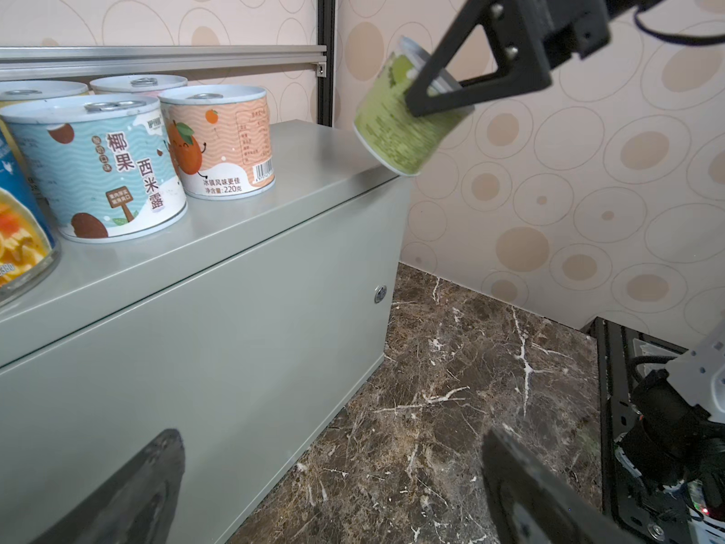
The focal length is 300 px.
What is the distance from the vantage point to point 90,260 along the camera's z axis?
14.6cm

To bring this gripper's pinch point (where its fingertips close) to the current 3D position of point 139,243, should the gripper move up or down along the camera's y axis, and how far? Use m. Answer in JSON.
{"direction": "up", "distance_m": 0.066}

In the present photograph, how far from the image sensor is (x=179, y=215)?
188mm

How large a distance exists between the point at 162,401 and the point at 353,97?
0.77 metres

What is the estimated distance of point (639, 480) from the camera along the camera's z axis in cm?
43.7

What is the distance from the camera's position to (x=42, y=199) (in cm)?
15.6

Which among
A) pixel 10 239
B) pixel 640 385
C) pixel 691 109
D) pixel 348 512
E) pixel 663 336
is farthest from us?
pixel 663 336

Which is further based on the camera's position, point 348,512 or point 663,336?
point 663,336

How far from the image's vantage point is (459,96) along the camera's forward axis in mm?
191

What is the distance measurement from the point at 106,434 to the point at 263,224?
0.506 feet

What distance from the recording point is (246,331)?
0.24 meters

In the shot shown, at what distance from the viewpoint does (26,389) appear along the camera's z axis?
12.7 cm

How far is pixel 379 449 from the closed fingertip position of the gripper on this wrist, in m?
0.39

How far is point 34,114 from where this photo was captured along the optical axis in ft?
0.43

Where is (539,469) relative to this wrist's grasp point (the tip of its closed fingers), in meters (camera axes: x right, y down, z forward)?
(0.053, -0.006, -0.015)

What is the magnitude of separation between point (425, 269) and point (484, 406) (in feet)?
1.40

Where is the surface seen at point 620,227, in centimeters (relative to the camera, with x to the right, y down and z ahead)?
(48.8, -8.0, 62.9)

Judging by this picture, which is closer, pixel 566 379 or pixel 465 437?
pixel 465 437

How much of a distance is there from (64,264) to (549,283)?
828 millimetres

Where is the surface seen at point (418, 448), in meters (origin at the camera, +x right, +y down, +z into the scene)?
(0.077, 0.236, 0.443)

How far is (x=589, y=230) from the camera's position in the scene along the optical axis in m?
0.66

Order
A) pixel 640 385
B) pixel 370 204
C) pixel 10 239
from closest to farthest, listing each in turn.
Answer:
pixel 10 239 → pixel 370 204 → pixel 640 385

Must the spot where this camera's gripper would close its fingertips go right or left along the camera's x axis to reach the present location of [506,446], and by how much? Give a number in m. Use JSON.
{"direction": "right", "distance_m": 0.049}

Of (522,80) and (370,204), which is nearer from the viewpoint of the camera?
(522,80)

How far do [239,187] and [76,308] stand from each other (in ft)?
0.40

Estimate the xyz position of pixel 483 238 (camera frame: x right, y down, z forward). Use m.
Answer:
(0.287, -0.076, 0.764)

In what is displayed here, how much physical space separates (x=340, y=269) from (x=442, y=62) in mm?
190
